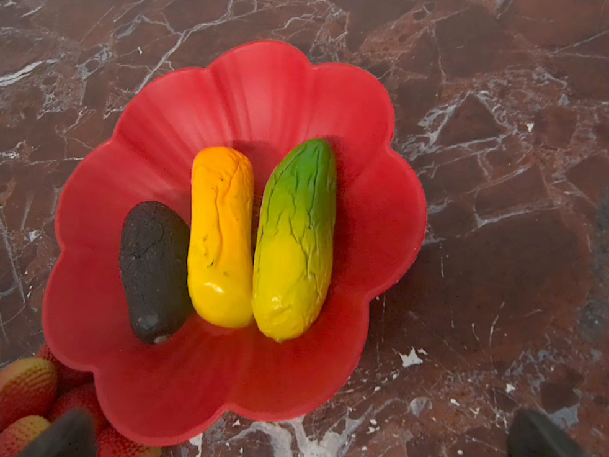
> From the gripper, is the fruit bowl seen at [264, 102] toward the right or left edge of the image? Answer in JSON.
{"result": "left"}
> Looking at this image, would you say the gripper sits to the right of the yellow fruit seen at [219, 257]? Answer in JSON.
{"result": true}
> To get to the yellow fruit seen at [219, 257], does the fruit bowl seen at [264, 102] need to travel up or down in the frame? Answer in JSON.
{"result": "down"}
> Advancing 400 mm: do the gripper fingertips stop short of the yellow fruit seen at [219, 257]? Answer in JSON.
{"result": false}
